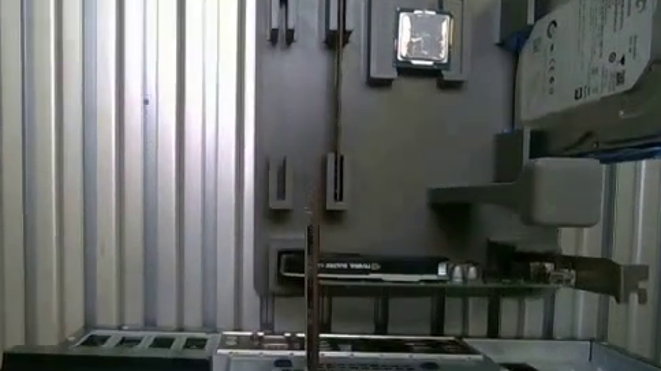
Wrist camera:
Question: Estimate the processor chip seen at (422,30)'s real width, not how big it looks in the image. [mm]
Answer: 33

